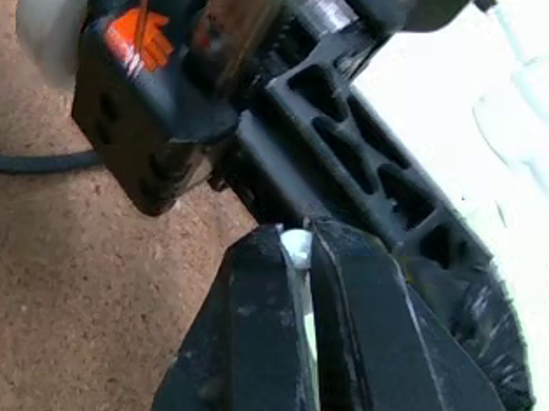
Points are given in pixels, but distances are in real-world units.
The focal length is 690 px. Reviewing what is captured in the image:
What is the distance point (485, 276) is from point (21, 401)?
11.7cm

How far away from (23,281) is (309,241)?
0.388 feet

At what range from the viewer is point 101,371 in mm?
191

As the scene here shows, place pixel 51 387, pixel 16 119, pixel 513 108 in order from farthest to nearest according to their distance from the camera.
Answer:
pixel 513 108 → pixel 16 119 → pixel 51 387

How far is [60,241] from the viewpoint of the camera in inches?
7.85

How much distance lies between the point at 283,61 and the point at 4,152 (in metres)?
0.116

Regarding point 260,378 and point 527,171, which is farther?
point 527,171

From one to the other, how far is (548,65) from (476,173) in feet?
0.375

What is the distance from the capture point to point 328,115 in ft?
0.387

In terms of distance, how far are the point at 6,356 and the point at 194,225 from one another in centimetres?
9.0

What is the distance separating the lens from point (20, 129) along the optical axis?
20.7 centimetres

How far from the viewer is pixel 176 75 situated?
0.112 metres

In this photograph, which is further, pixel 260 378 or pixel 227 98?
pixel 227 98

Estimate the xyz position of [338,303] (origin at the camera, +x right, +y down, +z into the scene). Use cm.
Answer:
(0.7, 1.1, 7.7)

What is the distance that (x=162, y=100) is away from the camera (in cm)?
10.9

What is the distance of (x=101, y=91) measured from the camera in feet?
0.383

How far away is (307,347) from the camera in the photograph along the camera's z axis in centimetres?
7.1

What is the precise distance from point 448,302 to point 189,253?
0.447 ft

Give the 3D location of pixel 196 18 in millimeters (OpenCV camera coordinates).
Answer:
(-14, -32, 117)

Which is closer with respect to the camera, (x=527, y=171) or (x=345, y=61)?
(x=345, y=61)

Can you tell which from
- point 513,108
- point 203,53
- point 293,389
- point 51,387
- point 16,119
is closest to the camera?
point 293,389

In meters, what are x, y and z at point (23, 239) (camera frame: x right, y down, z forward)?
(-0.071, 0.010, 0.190)

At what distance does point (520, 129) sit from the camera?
0.544 meters
